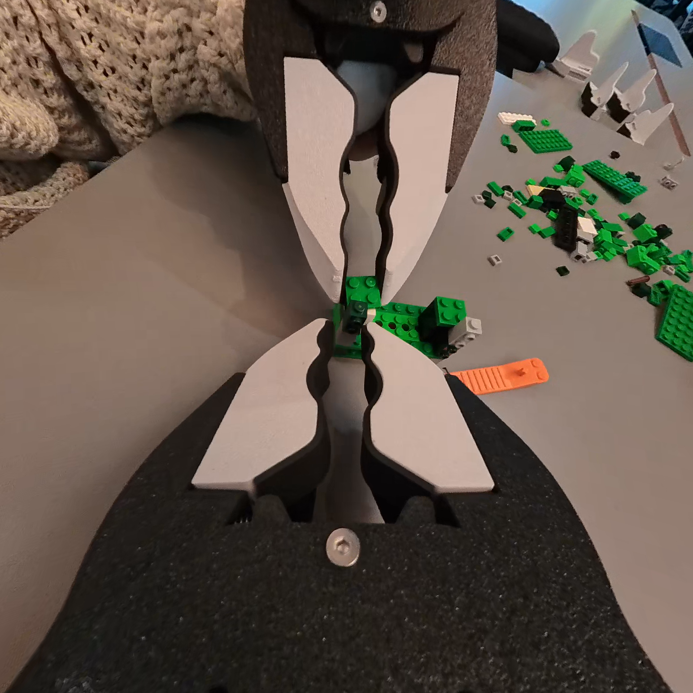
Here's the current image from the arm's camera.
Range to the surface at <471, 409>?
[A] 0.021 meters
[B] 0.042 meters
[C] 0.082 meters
C
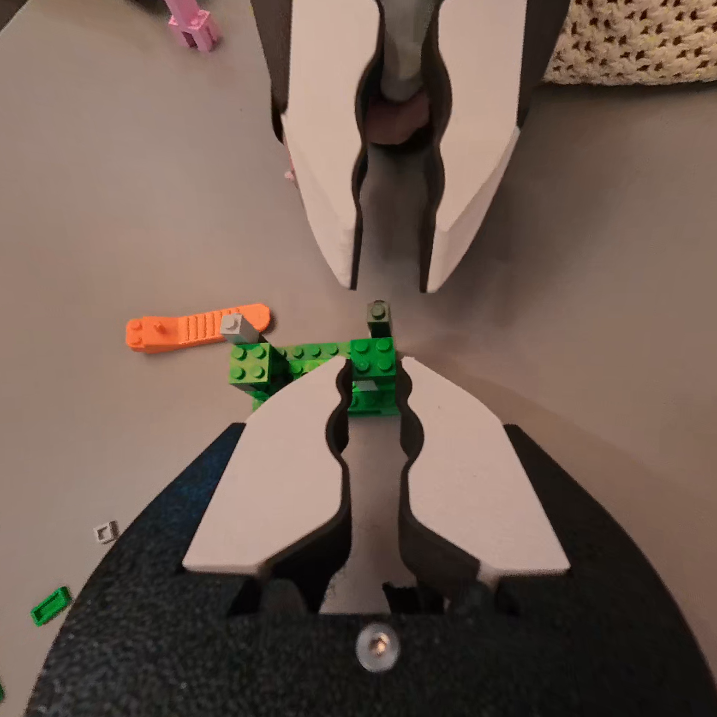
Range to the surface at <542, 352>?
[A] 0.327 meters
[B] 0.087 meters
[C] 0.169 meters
C
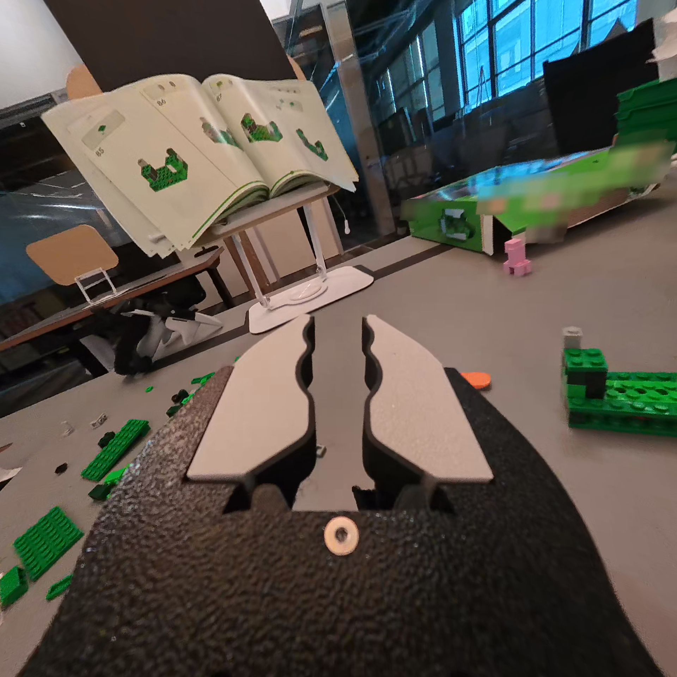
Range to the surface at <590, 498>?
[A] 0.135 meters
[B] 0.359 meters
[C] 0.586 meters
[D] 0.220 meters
A
